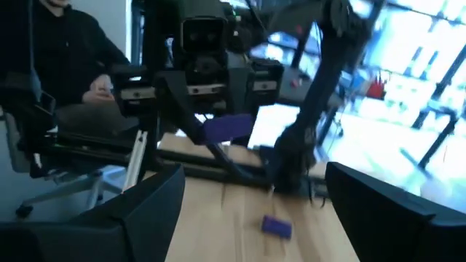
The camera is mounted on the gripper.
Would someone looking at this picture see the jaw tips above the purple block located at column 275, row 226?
Yes.
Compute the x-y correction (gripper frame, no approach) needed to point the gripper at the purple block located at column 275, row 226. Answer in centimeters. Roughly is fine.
Go 7cm right and 30cm down.
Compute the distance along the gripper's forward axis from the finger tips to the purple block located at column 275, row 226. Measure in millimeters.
289mm.
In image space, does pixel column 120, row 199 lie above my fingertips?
No.
